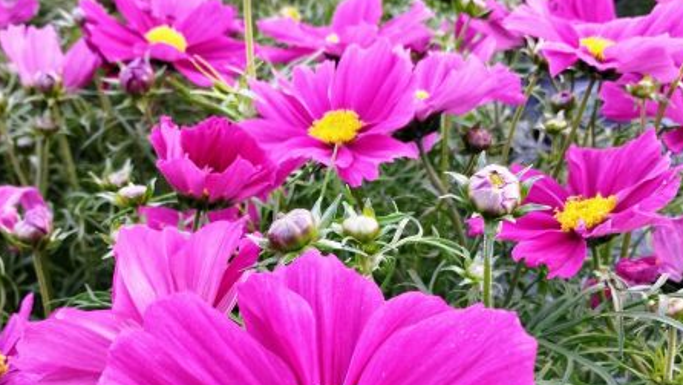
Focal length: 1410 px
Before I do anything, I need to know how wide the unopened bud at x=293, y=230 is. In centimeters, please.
1.0 centimeters

